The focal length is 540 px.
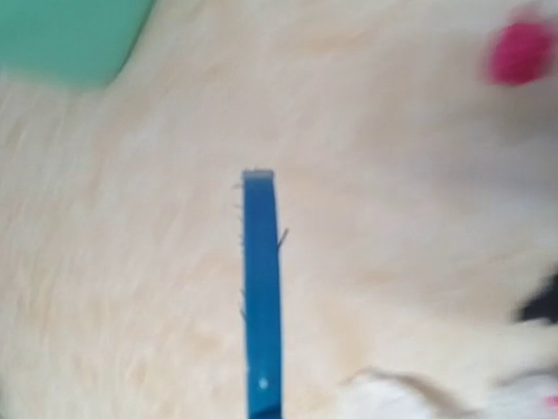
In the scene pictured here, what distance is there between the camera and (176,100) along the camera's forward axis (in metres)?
0.378

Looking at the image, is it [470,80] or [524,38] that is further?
[470,80]

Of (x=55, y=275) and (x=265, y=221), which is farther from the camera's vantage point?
(x=55, y=275)

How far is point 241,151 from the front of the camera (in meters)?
0.331

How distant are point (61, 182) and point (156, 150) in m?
0.142

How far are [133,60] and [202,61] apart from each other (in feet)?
0.286

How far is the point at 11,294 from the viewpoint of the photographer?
20.39 inches

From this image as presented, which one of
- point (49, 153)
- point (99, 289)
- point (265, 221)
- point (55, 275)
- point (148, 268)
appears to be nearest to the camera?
point (265, 221)

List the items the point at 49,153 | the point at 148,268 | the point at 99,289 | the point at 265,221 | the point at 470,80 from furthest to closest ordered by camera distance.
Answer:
the point at 49,153, the point at 99,289, the point at 148,268, the point at 470,80, the point at 265,221

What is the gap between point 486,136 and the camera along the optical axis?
236mm

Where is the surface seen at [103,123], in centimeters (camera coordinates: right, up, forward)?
(-14.7, 7.2, 43.8)

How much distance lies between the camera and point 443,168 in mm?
247

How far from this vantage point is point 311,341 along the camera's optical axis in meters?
0.282

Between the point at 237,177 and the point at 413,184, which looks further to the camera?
the point at 237,177

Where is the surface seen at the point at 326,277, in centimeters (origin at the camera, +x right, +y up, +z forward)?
(2.5, -3.5, 28.2)

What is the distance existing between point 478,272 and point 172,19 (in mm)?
291

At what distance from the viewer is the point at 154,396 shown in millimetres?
357

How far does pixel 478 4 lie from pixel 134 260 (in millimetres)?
283

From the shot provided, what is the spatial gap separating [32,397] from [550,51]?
495 mm

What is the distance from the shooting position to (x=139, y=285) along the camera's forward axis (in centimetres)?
38.0

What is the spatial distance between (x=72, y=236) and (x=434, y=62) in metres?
0.333

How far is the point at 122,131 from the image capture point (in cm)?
41.7

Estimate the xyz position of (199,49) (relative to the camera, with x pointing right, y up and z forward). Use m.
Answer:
(-0.056, 0.112, 0.369)
